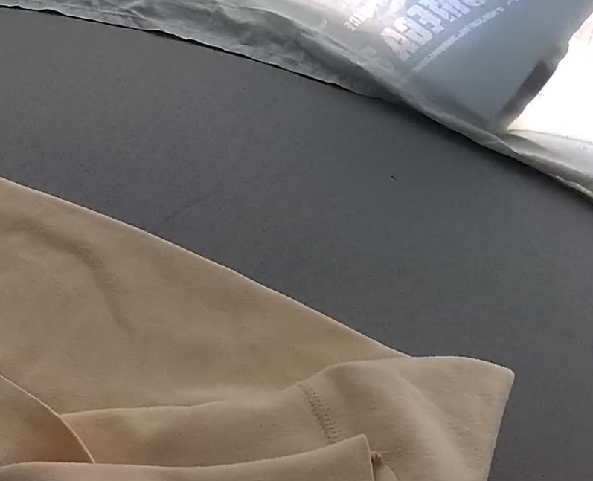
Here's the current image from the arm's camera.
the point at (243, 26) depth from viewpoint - 409 millimetres
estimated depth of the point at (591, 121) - 386 millimetres
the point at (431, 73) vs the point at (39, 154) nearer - The point at (39, 154)
